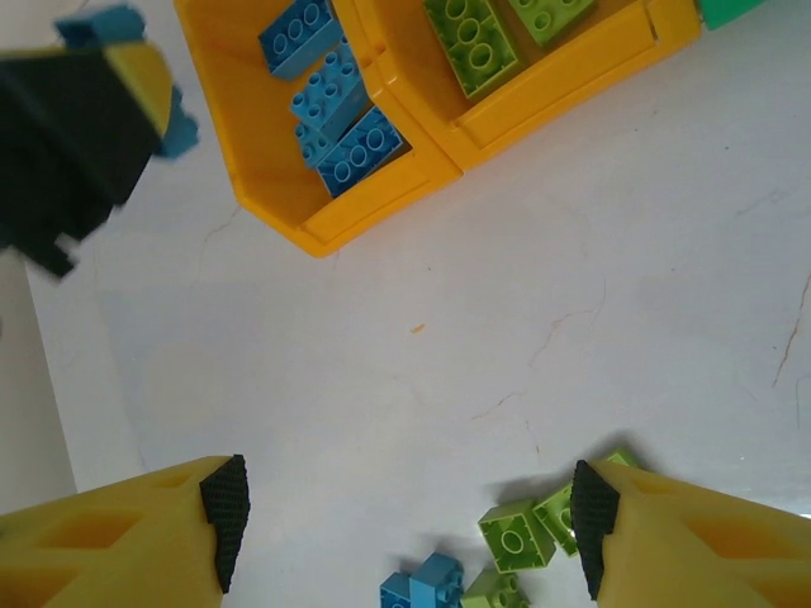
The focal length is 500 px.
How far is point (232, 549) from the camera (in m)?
0.089
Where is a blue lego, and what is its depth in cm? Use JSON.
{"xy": [306, 31], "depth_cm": 32.7}
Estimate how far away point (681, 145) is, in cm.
23.5
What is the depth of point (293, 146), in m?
0.340
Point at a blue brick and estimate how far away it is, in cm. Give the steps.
Pixel: (435, 585)
Edge pixels: (409, 580), (461, 580)
Apparent size = 461 − 409 = 52 px
True size ≈ 3.4 cm
Depth = focal length × true size / apparent size = 500 × 3.4 / 52 = 32.7 cm
